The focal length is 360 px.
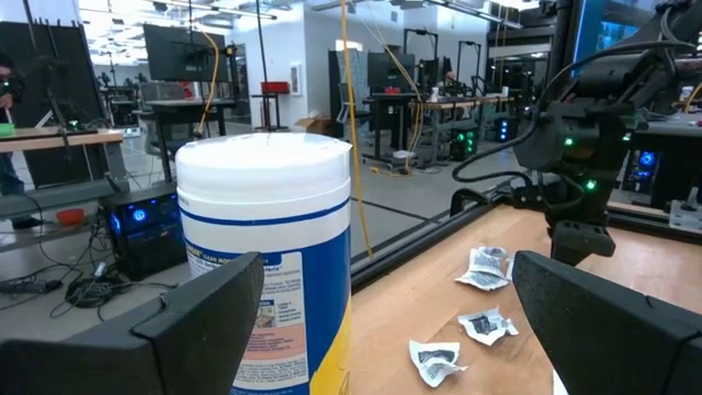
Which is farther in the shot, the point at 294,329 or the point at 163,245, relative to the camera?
the point at 163,245

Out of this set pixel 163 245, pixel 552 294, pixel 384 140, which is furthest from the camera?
pixel 384 140

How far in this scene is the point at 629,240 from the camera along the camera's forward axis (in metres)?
0.584

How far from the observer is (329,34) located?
5.958 metres

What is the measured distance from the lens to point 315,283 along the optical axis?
20.2 centimetres

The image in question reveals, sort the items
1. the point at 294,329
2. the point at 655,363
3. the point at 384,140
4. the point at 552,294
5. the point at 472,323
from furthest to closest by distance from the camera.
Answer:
the point at 384,140, the point at 472,323, the point at 294,329, the point at 552,294, the point at 655,363

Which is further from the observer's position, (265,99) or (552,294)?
(265,99)

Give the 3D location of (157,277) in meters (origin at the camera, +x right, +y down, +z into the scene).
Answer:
(-1.111, 0.431, 1.998)

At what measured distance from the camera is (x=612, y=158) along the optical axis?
388 millimetres

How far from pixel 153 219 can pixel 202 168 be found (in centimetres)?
215.2

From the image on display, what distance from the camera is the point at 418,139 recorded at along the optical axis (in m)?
4.749

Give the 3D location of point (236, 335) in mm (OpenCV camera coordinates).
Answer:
(-29, 34, 89)

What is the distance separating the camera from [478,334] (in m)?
0.358

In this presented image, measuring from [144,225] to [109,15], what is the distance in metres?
3.649

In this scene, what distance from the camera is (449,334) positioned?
0.366 metres

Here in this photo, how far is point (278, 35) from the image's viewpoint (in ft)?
18.916

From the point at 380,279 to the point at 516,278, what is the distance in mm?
368

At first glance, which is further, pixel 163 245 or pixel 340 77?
pixel 340 77

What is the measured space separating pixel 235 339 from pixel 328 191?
0.375ft

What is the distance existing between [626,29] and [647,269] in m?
0.967

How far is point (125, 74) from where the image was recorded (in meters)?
4.483

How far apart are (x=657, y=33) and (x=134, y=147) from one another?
4062mm

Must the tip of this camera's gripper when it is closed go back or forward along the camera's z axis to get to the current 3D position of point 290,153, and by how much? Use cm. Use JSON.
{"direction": "forward", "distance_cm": 8.2}

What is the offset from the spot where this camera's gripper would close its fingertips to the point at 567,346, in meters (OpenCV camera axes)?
(0.041, 0.015, -0.026)

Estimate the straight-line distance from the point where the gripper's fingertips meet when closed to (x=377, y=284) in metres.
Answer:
0.357

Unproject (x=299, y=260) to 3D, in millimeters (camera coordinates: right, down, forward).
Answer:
(-29, 32, 192)

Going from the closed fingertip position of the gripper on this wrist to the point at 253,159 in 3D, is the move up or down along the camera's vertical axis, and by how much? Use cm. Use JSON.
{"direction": "up", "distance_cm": 4.0}
